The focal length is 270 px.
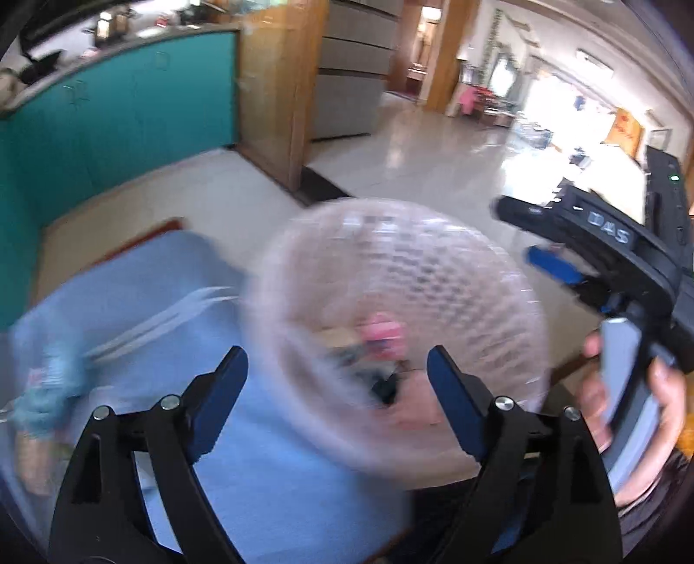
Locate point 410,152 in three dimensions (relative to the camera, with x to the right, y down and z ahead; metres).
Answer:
(0.546, -0.932, 1.745)

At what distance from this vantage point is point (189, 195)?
3.465ft

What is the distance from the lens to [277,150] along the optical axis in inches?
42.45

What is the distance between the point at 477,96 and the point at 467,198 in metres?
2.898

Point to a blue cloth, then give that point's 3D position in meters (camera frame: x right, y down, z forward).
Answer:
(152, 304), at (-0.181, 0.025, 0.217)

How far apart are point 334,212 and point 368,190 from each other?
1.070 meters

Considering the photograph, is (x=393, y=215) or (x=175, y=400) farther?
(x=393, y=215)

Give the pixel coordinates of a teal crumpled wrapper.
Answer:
(48, 382)

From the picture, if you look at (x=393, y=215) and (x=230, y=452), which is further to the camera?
(x=393, y=215)

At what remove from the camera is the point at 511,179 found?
74.64 inches

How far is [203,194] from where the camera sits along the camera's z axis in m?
1.075

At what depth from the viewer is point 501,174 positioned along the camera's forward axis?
1914 millimetres

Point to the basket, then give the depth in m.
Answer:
(399, 278), 0.365 m

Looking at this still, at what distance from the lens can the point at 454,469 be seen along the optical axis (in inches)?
4.74

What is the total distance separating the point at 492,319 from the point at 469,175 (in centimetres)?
182.2

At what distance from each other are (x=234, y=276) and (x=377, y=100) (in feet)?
6.119

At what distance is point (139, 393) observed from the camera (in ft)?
0.537

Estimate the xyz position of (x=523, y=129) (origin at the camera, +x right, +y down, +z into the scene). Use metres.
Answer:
(3.413, -2.712, 3.366)

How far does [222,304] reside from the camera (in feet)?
0.752

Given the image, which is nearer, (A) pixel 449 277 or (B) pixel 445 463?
(B) pixel 445 463
